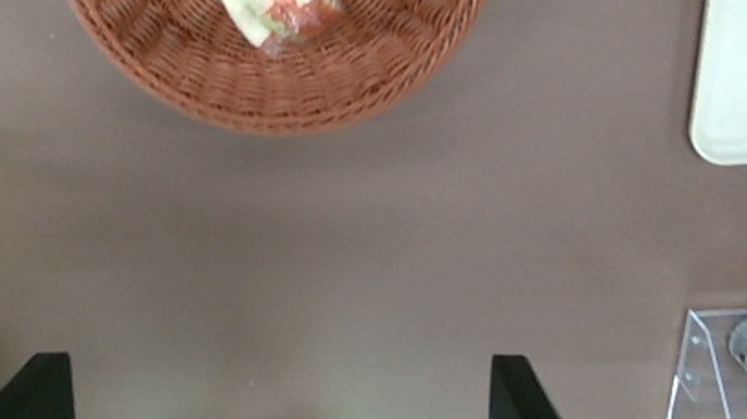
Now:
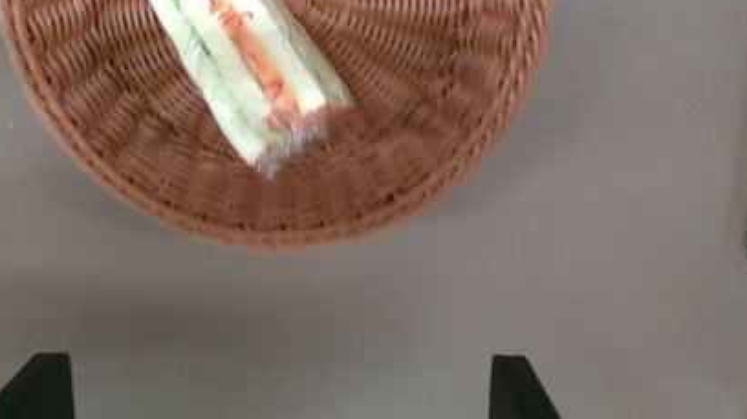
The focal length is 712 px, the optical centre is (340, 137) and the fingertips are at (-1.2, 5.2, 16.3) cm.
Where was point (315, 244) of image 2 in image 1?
[312, 127]
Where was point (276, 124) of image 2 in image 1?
[278, 14]
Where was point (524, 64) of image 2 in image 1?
out of view
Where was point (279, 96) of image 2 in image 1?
out of view
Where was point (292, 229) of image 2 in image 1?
[293, 116]
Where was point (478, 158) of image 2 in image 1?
[448, 52]
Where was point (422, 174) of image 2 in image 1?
[401, 67]
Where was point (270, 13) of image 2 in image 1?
out of view
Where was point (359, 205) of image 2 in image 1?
[349, 95]
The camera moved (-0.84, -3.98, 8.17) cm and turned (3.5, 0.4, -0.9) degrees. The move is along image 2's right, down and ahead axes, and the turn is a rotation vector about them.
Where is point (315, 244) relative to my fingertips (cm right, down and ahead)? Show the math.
Match in image 1: (312, 127)
Lens distortion: small
Corrected for the turn = (312, 127) rotated by (-3.5, -0.4, 0.9) degrees = (307, 170)
Disparity in y = 170 - 244 = -74 px
Pixels from centre = 170 - 137 = 33 px
Depth = (focal length × move down - pixels from centre × move ahead) / disparity = (712 × (-3.98) - 33 × 8.17) / (-74) = (-2833.76 - 269.61) / (-74) = -3103.37 / (-74) = 41.9 cm
Right of the camera = (x - centre x) × depth / focal length = (315 - 340) × 41.9 / 712 = -1.5 cm
Down from the camera = (y - centre y) × depth / focal length = (244 - 137) × 41.9 / 712 = 6.3 cm
From the fingertips = (right, down, depth) - fingertips = (-1.5, 6.3, 41.9) - (-1.2, 5.2, 16.3) = (-0.3, 1.1, 25.6) cm
Is that point where the fingertips would close? no
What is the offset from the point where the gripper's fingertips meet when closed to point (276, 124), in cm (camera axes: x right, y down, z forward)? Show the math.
Match in image 1: (278, 14)
Lens distortion: small
Corrected for the turn = (278, 14) rotated by (-3.5, -0.4, 0.9) degrees = (275, 57)
Disparity in y = 57 - 124 = -67 px
Pixels from centre = 57 - 137 = -80 px
Depth = (focal length × move down - pixels from centre × move ahead) / disparity = (712 × (-3.98) - (-80) × 8.17) / (-67) = (-2833.76 - (-653.6)) / (-67) = -2180.16 / (-67) = 32.5 cm
Right of the camera = (x - centre x) × depth / focal length = (276 - 340) × 32.5 / 712 = -2.9 cm
Down from the camera = (y - centre y) × depth / focal length = (124 - 137) × 32.5 / 712 = -0.6 cm
From the fingertips = (right, down, depth) - fingertips = (-2.9, -0.6, 32.5) - (-1.2, 5.2, 16.3) = (-1.7, -5.8, 16.2) cm
Is that point where the fingertips would close? no
